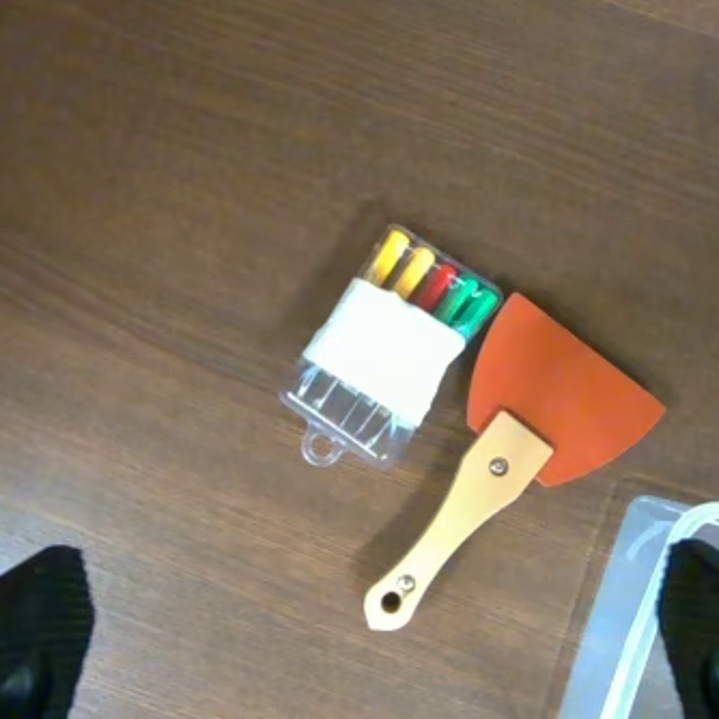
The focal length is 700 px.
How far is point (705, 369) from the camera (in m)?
0.37
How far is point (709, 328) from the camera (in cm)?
37.3
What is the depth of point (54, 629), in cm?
8.6
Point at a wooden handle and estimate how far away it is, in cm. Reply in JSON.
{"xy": [504, 457], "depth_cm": 35.9}
